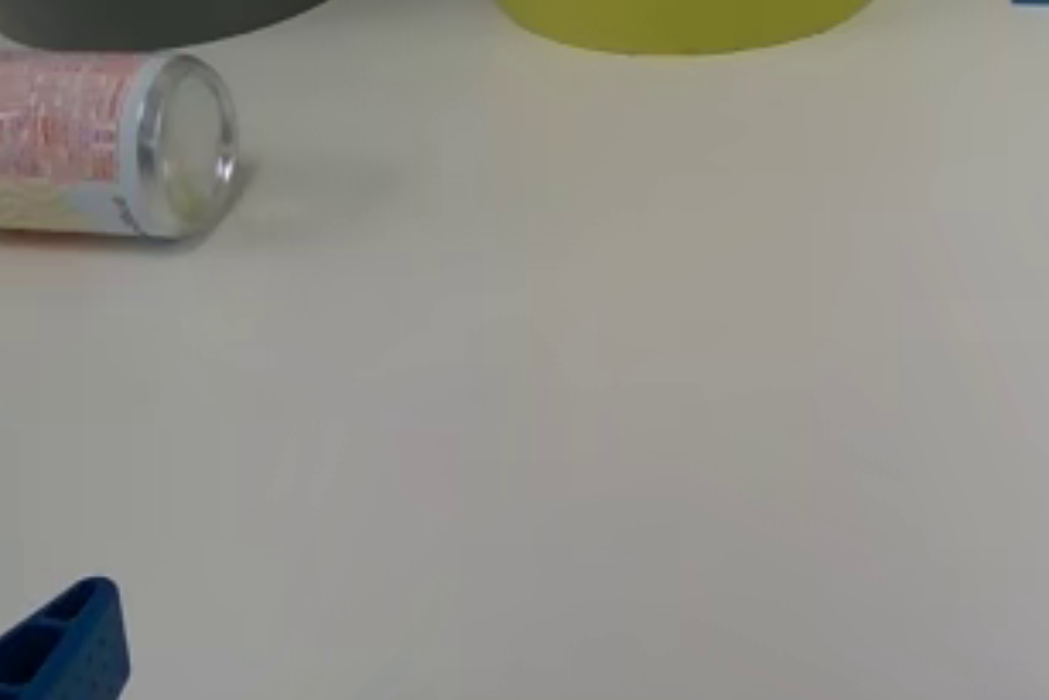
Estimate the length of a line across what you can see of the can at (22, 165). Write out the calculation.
True size ≈ 5.2 cm
Edge pixels: (21, 234), (25, 53)
Size in the image = √((25 - 21)² + (234 - 53)²) = 181 px
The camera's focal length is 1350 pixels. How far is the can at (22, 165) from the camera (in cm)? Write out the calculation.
Distance = focal length × true size / size in the image = 1350 × 5.2 / 181 = 38.8 cm
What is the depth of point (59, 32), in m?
0.51
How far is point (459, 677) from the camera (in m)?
0.25
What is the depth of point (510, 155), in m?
0.42
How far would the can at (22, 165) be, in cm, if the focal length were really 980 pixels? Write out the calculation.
Distance = focal length × true size / size in the image = 980 × 5.2 / 181 = 28.2 cm
